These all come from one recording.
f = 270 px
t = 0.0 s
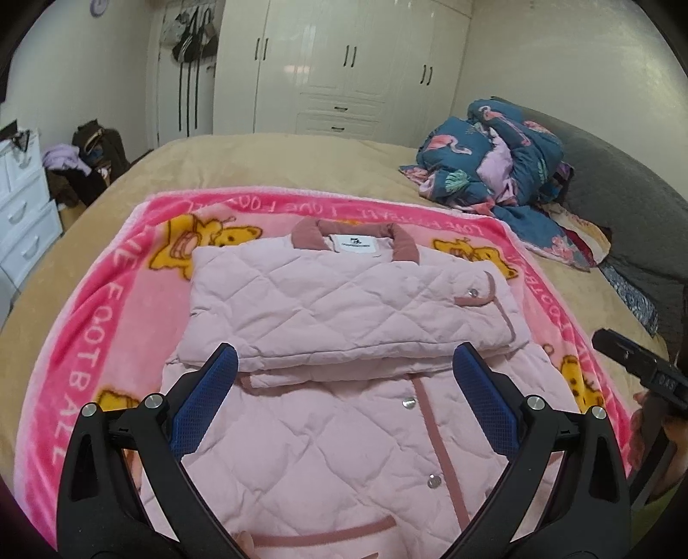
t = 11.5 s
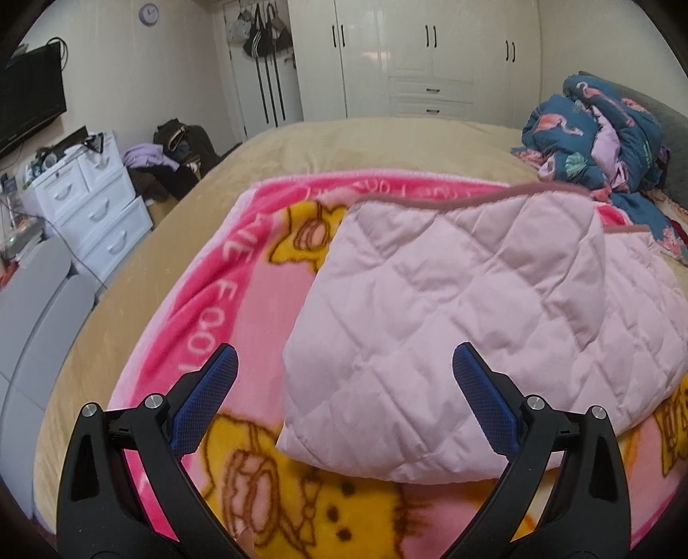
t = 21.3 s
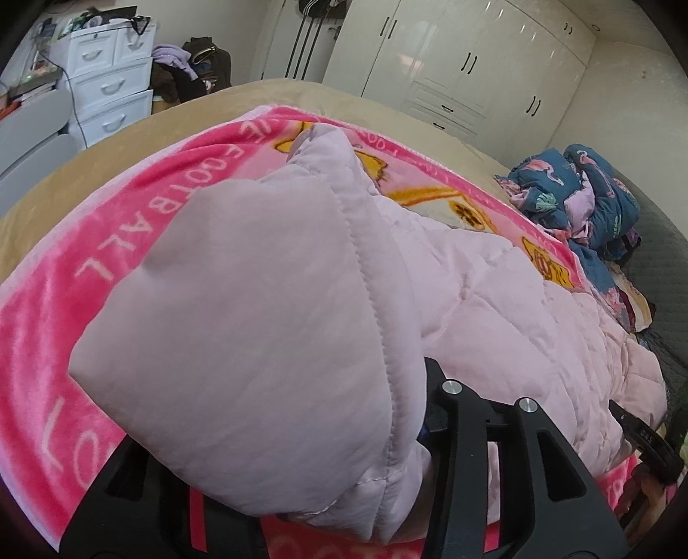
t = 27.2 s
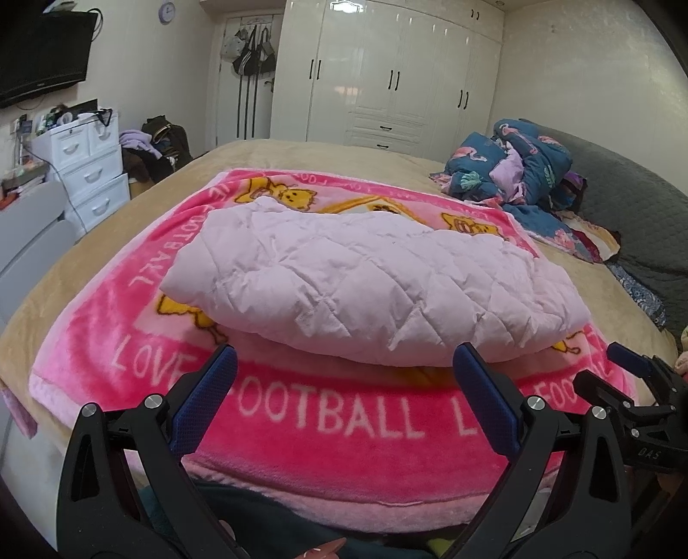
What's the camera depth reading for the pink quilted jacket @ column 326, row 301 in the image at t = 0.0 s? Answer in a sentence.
The camera sees the pink quilted jacket @ column 326, row 301 in the image at t = 0.0 s at a depth of 31 cm.
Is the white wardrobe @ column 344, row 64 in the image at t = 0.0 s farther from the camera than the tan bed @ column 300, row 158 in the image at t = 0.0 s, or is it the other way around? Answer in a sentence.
Checking the white wardrobe @ column 344, row 64 in the image at t = 0.0 s against the tan bed @ column 300, row 158 in the image at t = 0.0 s, the farther from the camera turns out to be the white wardrobe.
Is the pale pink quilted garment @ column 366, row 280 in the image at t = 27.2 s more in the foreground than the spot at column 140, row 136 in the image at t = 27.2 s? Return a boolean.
true
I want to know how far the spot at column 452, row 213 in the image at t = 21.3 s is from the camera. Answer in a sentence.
The camera's distance to the spot at column 452, row 213 in the image at t = 21.3 s comes out to 49 cm.
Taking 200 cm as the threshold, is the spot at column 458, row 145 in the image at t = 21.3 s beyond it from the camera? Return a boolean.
false
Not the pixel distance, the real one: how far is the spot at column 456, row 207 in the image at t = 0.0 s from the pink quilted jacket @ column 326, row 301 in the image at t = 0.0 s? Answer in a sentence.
The straight-line distance between the spot at column 456, row 207 in the image at t = 0.0 s and the pink quilted jacket @ column 326, row 301 in the image at t = 0.0 s is 75 cm.
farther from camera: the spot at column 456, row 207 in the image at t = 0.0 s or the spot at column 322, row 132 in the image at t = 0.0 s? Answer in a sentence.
Given the spot at column 456, row 207 in the image at t = 0.0 s and the spot at column 322, row 132 in the image at t = 0.0 s, the farther one from the lens is the spot at column 322, row 132 in the image at t = 0.0 s.
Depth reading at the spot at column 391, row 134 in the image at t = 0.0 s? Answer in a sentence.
The spot at column 391, row 134 in the image at t = 0.0 s appears at a camera distance of 246 cm.
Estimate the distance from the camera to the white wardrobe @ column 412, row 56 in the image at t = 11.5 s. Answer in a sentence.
The camera depth at the white wardrobe @ column 412, row 56 in the image at t = 11.5 s is 168 cm.
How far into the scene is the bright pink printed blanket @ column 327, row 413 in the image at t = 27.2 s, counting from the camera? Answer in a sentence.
In camera coordinates, the bright pink printed blanket @ column 327, row 413 in the image at t = 27.2 s has a depth of 25 cm.
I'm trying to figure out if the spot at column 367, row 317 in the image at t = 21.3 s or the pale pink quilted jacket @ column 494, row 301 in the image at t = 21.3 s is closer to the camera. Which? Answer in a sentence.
In the comparison between the spot at column 367, row 317 in the image at t = 21.3 s and the pale pink quilted jacket @ column 494, row 301 in the image at t = 21.3 s, the closer to the camera is the spot at column 367, row 317 in the image at t = 21.3 s.
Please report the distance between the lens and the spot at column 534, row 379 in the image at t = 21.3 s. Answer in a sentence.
The camera's distance to the spot at column 534, row 379 in the image at t = 21.3 s comes out to 12 cm.
